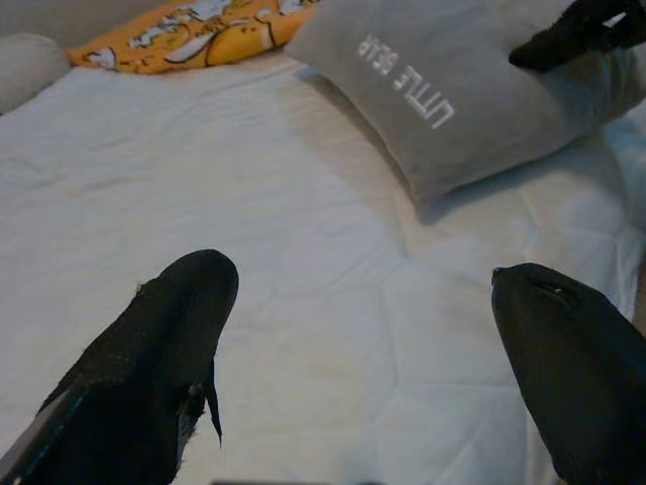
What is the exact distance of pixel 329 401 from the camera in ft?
0.966

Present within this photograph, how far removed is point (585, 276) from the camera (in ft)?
1.123

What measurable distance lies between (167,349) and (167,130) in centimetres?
66.8

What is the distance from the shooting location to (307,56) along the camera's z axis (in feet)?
1.896

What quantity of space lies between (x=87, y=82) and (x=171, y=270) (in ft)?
3.421

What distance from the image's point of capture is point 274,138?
559 mm

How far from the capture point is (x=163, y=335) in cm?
6.5

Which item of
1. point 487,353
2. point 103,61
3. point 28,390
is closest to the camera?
point 487,353

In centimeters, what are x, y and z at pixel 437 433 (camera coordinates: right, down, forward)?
(7.4, 12.6, 27.2)

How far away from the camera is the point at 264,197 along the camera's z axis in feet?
1.558

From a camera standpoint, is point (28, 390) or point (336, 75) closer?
point (28, 390)

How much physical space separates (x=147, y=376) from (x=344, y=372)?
0.857ft

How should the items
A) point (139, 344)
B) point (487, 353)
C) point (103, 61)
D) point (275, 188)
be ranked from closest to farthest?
point (139, 344) < point (487, 353) < point (275, 188) < point (103, 61)

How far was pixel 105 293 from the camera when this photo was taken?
42.8 cm

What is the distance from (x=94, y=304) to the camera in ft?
1.380

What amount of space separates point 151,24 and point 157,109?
0.474 m

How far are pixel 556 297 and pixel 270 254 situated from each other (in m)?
0.345

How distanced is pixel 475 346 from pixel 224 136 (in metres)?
0.453

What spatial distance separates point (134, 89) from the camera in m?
0.827

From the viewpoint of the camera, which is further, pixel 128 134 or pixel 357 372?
pixel 128 134

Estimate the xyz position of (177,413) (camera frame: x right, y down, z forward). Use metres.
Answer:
(-0.025, 0.028, 0.069)

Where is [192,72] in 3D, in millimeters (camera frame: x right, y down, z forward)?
(-263, -336, 809)

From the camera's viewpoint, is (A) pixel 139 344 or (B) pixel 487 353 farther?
(B) pixel 487 353
